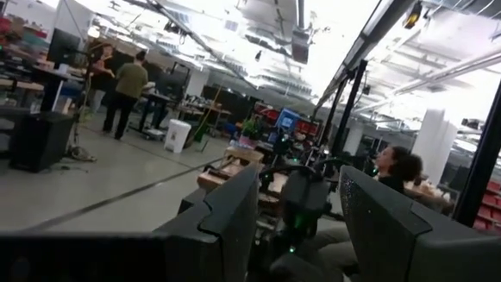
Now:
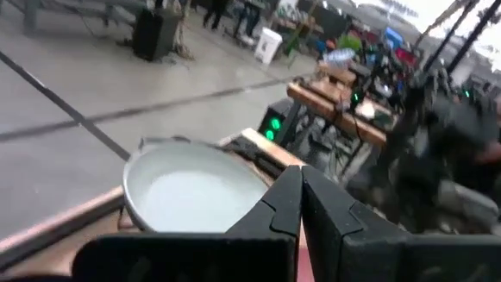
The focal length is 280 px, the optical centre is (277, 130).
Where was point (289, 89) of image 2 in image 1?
[199, 179]
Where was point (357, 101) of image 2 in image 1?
[268, 179]
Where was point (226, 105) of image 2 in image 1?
[136, 205]
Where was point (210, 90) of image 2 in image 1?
[116, 192]
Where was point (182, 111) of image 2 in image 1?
[79, 223]
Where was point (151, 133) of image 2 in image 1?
hidden
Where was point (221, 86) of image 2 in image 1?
[128, 185]
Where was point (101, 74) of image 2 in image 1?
out of view
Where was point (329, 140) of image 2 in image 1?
hidden
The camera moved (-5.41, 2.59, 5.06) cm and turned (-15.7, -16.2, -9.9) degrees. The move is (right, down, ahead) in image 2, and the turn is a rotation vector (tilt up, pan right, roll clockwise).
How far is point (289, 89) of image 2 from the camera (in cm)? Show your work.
In image 1: (199, 179)
Lens distortion: small
Without the rotation = (199, 179) rotated by (15.7, 16.2, 9.9) degrees = (280, 94)
Parallax in x = 280 - 289 = -9 px, too small to triangulate
Depth ≈ 190.5 cm
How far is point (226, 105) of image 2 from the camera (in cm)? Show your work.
In image 1: (136, 205)
Lens distortion: small
Without the rotation = (136, 205) rotated by (15.7, 16.2, 9.9) degrees = (224, 107)
Parallax in x = 224 - 226 = -2 px, too small to triangulate
Depth ≈ 356.0 cm
